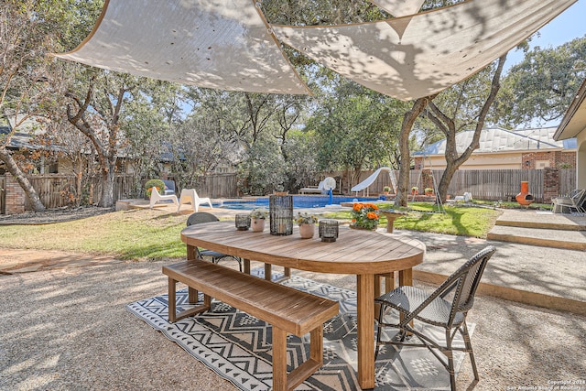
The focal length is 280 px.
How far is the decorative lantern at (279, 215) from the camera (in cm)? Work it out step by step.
Opposite edges: (280, 194), (281, 235)
Physical size ≈ 34.7 cm
Size in the image = sqrt((281 - 280)^2 + (235 - 194)^2) = 41 px
Distance = focal length * physical size / size in the image = 280 * 34.7 / 41 = 237.0 cm
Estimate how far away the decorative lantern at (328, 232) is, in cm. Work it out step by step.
Opposite edges: (328, 219), (328, 242)
Physical size ≈ 17.3 cm
Size in the image = 242 - 219 = 23 px
Distance = focal length * physical size / size in the image = 280 * 17.3 / 23 = 210.6 cm
